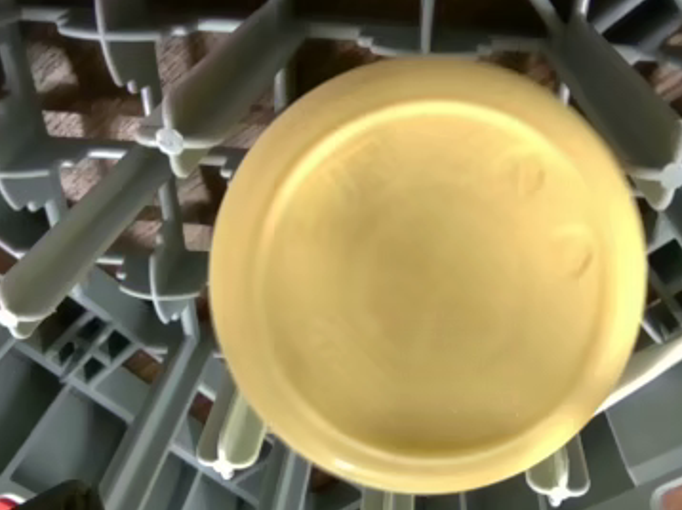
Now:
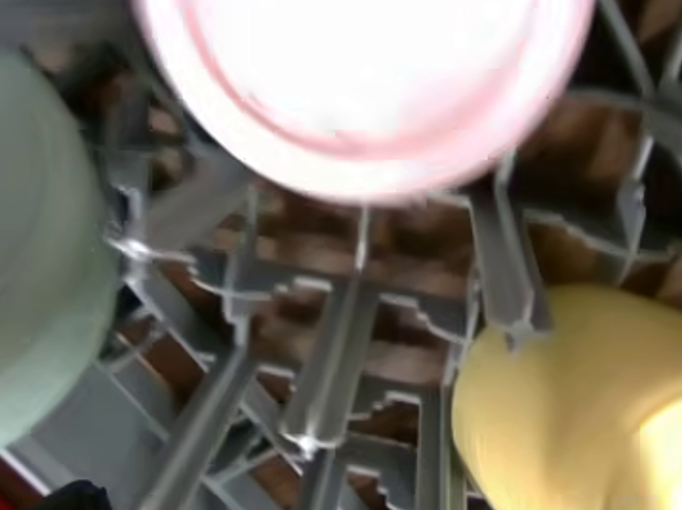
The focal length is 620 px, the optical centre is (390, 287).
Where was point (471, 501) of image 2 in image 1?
hidden
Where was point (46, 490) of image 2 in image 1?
out of view
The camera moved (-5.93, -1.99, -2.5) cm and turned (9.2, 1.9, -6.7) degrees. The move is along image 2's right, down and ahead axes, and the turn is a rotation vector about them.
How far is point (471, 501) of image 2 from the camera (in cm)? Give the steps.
In image 1: hidden, so can't triangulate
Depth ≈ 24.1 cm
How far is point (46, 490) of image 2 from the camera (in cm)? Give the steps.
In image 1: out of view, so can't triangulate
Depth ≈ 18.8 cm
